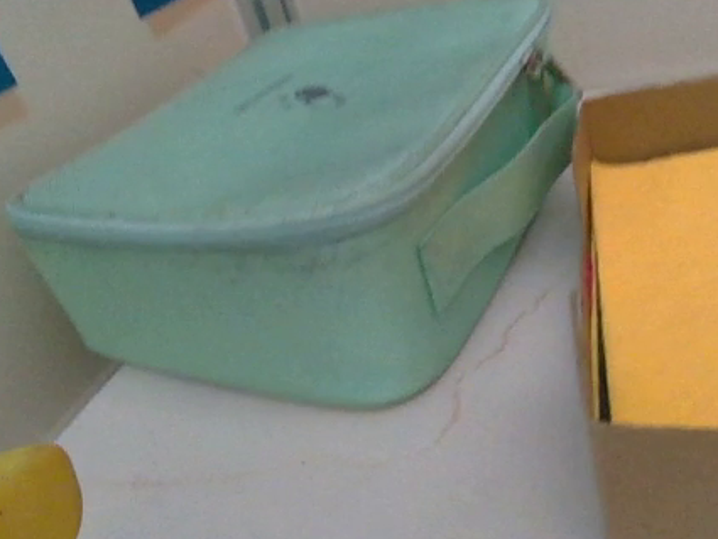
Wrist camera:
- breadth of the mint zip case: 263 mm
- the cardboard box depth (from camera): 167 mm
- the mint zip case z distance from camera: 229 mm
